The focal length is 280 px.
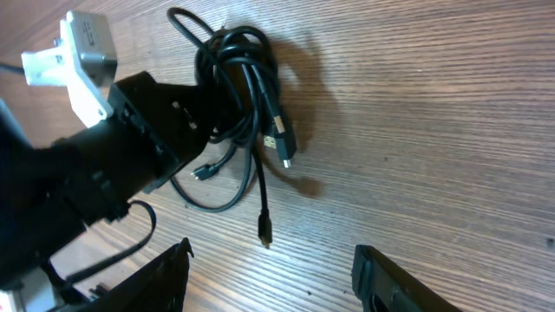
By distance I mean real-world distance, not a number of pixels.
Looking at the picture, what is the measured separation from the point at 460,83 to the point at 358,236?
13.3 cm

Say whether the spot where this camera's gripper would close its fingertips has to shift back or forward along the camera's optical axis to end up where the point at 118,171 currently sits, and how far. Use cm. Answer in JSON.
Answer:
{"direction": "forward", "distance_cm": 8.2}

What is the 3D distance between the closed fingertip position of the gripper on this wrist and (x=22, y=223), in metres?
0.138

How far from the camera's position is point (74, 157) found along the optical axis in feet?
0.536

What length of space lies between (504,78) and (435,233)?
0.355 ft

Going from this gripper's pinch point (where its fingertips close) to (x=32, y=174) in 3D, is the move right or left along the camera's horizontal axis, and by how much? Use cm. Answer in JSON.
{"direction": "left", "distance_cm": 12.2}

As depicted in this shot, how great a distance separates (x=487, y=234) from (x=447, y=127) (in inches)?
2.92

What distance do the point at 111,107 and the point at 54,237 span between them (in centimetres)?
8.7

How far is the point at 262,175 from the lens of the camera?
26.4 centimetres

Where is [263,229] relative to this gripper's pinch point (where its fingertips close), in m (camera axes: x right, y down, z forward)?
(-0.011, 0.036, 0.176)

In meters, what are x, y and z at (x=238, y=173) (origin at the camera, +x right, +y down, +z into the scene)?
(-0.038, 0.019, 0.289)

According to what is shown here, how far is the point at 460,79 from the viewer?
173mm

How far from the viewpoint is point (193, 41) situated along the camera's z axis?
0.258 m

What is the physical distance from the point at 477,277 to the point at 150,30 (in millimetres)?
382

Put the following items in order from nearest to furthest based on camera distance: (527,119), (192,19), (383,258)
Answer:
(383,258)
(527,119)
(192,19)

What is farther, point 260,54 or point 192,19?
point 192,19

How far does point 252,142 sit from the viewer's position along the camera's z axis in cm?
24.7

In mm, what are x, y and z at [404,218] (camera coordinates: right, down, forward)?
(96, 47, 207)

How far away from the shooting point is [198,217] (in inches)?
13.34

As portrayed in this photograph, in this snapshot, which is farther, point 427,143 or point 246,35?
point 246,35

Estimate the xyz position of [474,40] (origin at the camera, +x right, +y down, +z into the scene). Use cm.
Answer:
(11.9, -6.8, 16.5)

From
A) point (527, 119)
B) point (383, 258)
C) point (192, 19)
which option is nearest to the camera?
point (383, 258)

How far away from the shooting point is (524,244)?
0.563ft

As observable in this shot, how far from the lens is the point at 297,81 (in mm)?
233

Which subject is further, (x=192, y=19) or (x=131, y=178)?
(x=192, y=19)

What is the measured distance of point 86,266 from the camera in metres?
0.570

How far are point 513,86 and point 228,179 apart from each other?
24.0 cm
